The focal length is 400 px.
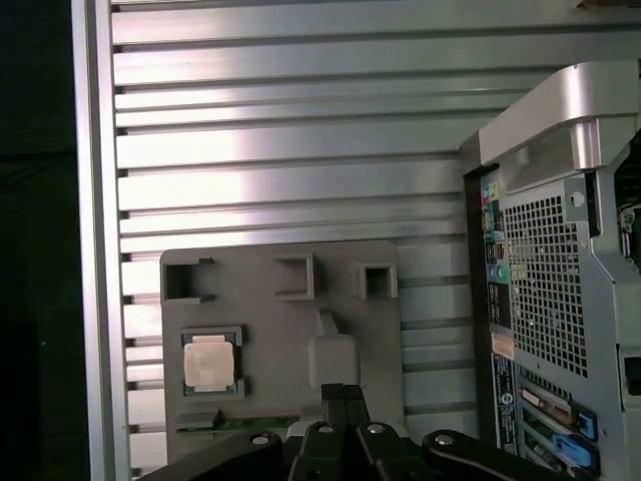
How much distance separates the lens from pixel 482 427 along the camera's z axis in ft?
1.171

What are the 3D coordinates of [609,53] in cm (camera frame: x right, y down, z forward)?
(28.6, -18.8, 38.7)

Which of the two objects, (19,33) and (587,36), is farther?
(19,33)

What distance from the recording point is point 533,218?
0.279 meters

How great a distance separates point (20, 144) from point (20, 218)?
22.7 centimetres

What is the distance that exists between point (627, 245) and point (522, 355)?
0.513ft

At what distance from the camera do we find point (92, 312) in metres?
0.368

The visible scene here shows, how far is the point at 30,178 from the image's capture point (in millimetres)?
1194

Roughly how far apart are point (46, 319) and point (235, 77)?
115.7cm

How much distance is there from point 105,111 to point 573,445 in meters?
0.456

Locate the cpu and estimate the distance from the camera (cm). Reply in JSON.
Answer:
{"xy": [211, 362], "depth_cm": 34.7}

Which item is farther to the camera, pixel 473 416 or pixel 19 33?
pixel 19 33

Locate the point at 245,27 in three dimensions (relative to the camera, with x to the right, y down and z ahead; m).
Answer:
(-0.070, -0.209, 0.379)

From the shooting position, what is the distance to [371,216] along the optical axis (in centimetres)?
37.6

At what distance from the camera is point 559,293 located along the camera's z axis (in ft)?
0.832

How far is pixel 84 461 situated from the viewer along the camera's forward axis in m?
1.162

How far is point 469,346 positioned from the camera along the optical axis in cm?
37.4

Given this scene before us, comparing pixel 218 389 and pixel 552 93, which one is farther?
pixel 218 389
